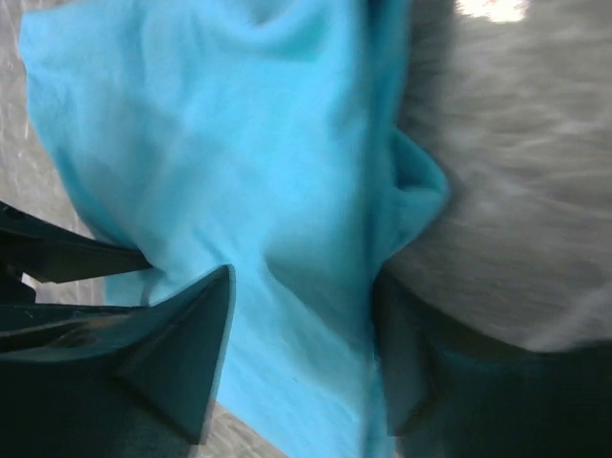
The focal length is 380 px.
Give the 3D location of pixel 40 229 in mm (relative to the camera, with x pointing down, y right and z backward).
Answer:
(0, -154, -219)

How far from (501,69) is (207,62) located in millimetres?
100

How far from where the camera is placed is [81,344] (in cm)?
7.4

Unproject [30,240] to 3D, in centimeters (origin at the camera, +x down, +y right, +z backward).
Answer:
(0.7, -15.7, -21.5)

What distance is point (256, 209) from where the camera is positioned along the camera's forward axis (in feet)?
0.485

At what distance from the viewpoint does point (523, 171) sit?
4.07 inches

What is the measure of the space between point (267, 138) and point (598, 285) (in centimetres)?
11.1

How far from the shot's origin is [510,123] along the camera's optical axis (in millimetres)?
100

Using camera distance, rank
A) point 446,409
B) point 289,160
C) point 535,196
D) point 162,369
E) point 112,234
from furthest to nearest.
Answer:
point 112,234 → point 289,160 → point 535,196 → point 162,369 → point 446,409

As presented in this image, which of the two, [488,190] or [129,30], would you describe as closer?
[488,190]

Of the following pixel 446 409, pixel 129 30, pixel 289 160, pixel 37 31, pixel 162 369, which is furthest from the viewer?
pixel 37 31

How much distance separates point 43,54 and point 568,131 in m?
0.253

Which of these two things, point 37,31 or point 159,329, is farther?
point 37,31

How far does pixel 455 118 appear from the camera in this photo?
0.357 ft

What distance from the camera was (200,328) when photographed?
0.106m

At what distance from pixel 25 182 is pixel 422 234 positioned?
430 millimetres

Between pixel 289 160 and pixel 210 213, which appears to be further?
pixel 210 213

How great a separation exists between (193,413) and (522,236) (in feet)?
0.348

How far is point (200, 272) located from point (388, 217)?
4.37 inches

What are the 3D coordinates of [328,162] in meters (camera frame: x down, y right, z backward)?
(-0.020, 0.007, -0.113)

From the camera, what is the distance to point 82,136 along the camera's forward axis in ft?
0.720

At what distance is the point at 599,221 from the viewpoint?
0.097 m

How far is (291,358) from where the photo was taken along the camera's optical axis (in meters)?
0.158
